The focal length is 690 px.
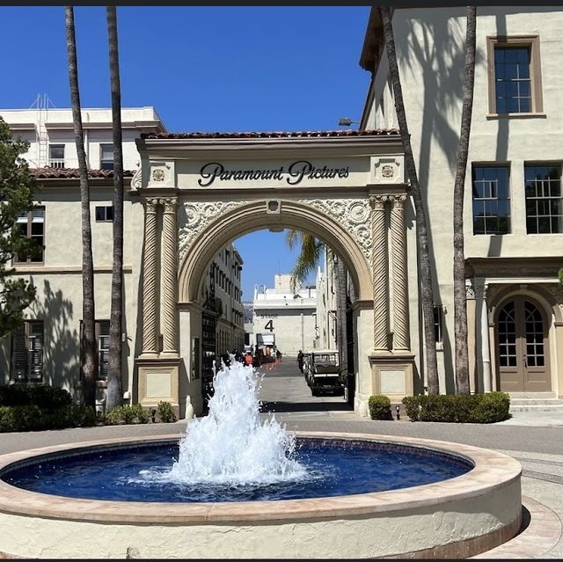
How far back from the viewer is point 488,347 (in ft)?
64.5

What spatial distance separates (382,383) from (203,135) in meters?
8.61

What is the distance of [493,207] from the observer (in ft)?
66.0

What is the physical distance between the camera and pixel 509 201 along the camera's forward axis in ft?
66.0

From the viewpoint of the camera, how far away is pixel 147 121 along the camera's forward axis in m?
43.0

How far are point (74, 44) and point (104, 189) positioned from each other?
4171 millimetres

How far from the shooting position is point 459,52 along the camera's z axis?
20531 millimetres

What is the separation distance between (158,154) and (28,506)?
1462 centimetres

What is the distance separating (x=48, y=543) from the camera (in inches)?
227

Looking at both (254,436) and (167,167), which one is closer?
(254,436)

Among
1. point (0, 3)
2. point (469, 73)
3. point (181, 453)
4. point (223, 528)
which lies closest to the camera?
point (0, 3)

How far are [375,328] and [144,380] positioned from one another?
21.3ft

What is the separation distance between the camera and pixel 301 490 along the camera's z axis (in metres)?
8.09

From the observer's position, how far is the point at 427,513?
596cm

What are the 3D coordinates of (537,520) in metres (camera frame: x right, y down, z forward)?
(2.80, 2.63, 7.52)

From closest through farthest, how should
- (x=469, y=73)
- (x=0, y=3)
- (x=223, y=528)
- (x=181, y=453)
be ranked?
(x=0, y=3) < (x=223, y=528) < (x=181, y=453) < (x=469, y=73)

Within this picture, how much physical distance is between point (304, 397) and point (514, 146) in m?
13.1

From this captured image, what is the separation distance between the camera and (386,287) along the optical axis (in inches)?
754

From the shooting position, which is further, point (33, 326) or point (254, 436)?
point (33, 326)

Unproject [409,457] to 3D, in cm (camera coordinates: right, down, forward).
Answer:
(190, 263, 1017)

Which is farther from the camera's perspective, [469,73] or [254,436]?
[469,73]

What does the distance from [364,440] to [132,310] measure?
10.4 meters

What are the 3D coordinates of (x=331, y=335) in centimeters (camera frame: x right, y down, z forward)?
(408, 447, 5619)
